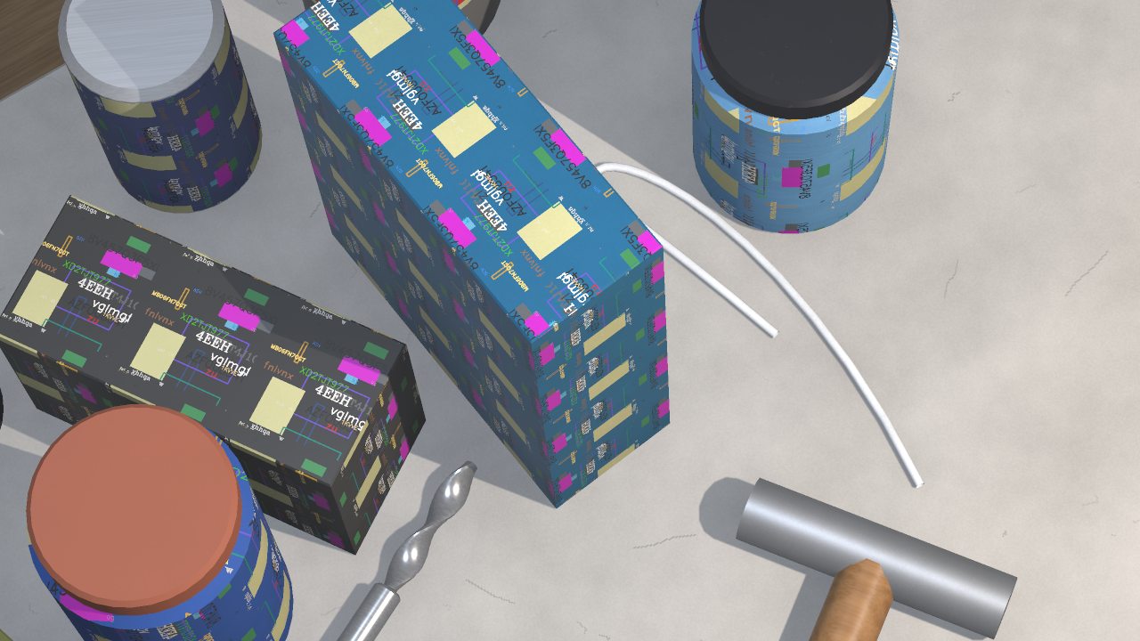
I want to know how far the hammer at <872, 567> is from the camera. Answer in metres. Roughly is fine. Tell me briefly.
From where the picture was taken, the hammer at <872, 567> is about 1.3 m away.
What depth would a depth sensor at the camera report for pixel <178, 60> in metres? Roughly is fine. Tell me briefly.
Pixel <178, 60> lies at roughly 1.3 m from the camera.
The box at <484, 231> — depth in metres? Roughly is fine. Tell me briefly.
Relative to the camera, the box at <484, 231> sits at a depth of 1.2 m.
